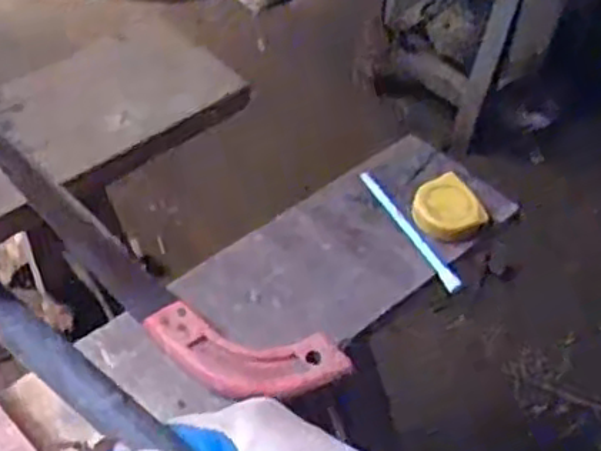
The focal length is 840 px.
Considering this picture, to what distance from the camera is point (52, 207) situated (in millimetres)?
696

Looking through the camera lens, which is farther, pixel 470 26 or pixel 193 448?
pixel 470 26

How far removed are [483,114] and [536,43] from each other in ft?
0.57

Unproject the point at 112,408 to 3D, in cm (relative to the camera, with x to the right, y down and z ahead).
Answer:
(-8.6, 8.4, 38.0)

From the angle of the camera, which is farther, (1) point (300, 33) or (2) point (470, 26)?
(1) point (300, 33)

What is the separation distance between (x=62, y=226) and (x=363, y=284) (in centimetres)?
25.2

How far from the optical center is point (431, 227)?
0.71 meters

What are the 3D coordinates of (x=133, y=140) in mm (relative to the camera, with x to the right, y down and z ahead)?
(-157, -80, 784)

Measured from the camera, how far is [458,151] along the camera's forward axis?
1451mm

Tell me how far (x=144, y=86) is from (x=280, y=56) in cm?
83.5

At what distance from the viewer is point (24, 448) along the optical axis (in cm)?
53.3

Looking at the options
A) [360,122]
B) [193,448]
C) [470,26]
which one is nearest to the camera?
[193,448]

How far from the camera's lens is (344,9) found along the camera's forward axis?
1579 millimetres

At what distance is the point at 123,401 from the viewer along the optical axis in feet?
1.26

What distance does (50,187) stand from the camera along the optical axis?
71.2cm

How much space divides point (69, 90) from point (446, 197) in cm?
37.5

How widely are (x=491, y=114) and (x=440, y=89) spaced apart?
4.55 inches

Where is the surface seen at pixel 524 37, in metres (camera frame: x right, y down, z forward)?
(0.336, -0.281, 1.269)

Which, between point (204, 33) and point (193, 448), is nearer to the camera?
point (193, 448)

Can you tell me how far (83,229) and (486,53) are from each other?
0.86 m

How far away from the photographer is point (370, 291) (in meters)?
0.69

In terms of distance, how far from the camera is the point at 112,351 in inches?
24.67

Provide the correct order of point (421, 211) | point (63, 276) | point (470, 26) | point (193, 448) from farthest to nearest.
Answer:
1. point (470, 26)
2. point (421, 211)
3. point (63, 276)
4. point (193, 448)
